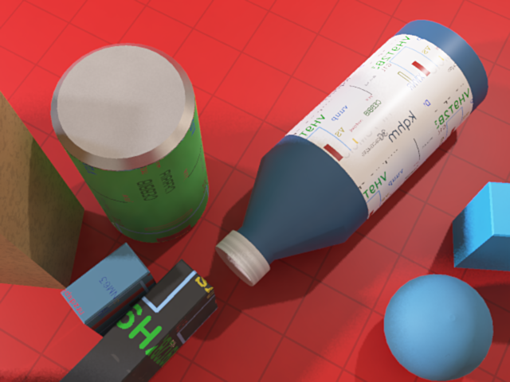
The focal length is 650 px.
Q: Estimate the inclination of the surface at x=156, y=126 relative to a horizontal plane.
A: around 0 deg
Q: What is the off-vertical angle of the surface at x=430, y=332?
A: around 65 deg
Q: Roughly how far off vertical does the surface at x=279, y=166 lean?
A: around 47 deg
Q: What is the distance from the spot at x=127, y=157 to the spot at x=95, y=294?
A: around 7.8 centimetres
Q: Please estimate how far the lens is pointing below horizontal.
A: around 69 deg
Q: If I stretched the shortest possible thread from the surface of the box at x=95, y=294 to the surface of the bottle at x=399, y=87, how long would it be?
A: around 3.7 centimetres
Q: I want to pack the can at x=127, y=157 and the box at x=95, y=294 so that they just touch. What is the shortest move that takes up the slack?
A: around 1.8 centimetres
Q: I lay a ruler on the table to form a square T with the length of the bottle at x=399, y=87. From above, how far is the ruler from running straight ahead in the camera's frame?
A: around 45 deg
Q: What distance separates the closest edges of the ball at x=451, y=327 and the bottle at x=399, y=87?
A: around 3.9 centimetres
